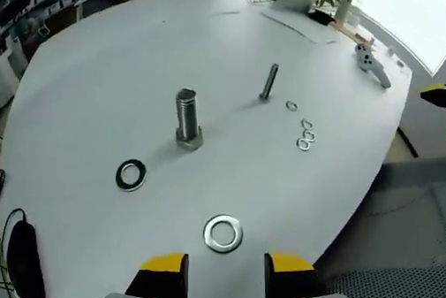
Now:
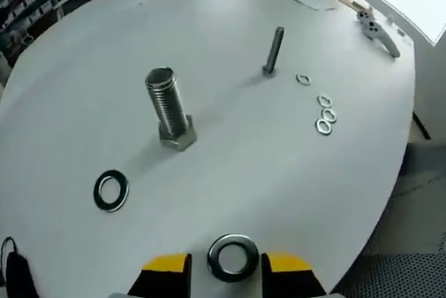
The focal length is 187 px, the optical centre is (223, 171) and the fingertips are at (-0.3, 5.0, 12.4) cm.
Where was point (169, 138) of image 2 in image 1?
[183, 140]
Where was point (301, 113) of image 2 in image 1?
[287, 133]
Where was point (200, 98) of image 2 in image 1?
[209, 114]
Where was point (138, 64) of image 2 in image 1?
[157, 76]
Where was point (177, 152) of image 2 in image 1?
[188, 152]
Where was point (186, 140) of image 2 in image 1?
[196, 143]
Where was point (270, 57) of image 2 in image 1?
[266, 87]
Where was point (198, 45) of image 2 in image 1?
[210, 69]
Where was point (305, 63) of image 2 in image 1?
[296, 92]
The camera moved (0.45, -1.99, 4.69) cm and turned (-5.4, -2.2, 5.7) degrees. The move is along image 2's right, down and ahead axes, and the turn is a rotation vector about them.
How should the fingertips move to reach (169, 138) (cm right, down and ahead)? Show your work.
In image 1: (183, 140)
Lens distortion: too large to triangulate
Estimated depth ≈ 14.0 cm
Right of the camera ≈ -4.2 cm
Down from the camera ≈ -2.6 cm
Offset = (right, down, depth) - fingertips = (-4.2, -2.6, 14.0) - (-0.3, 5.0, 12.4) = (-3.9, -7.6, 1.6) cm
Between the fingers? no
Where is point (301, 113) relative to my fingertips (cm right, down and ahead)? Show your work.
In image 1: (287, 133)
Lens distortion: too large to triangulate
Estimated depth ≈ 16.9 cm
Right of the camera ≈ 7.8 cm
Down from the camera ≈ -5.8 cm
Offset = (right, down, depth) - fingertips = (7.8, -5.8, 16.9) - (-0.3, 5.0, 12.4) = (8.1, -10.8, 4.5) cm
Between the fingers? no
